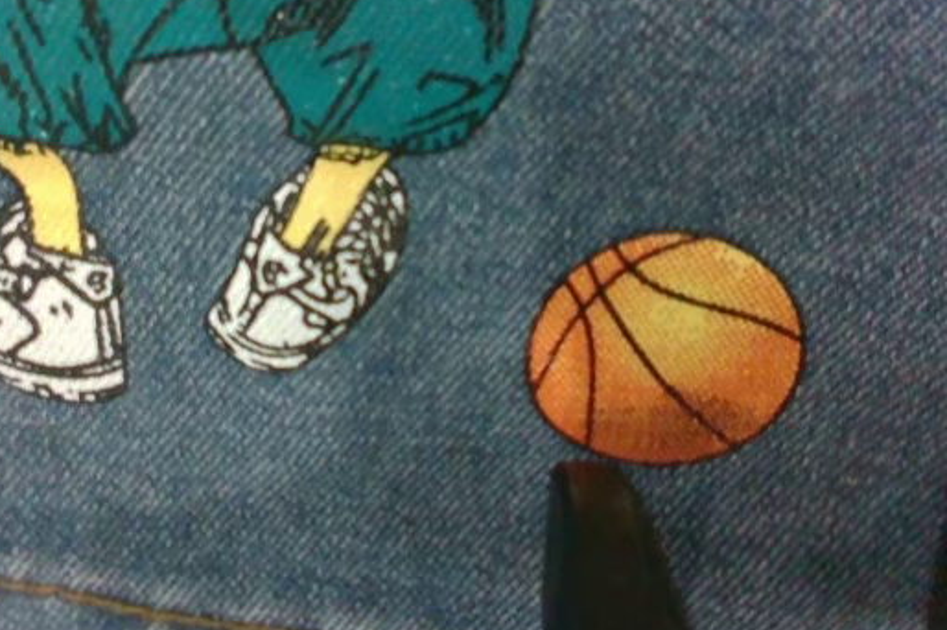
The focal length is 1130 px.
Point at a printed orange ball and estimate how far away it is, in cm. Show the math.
Position in the image: (666, 347)
Opposite edges: (529, 349), (804, 349)
Span in pixels = 804 - 529 = 275 px
True span: about 2.8 cm
Depth = focal length * true span / span in pixels = 1130 * 2.8 / 275 = 11.5 cm
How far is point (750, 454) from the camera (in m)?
0.123
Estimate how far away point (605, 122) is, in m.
0.108
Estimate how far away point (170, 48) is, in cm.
10.6
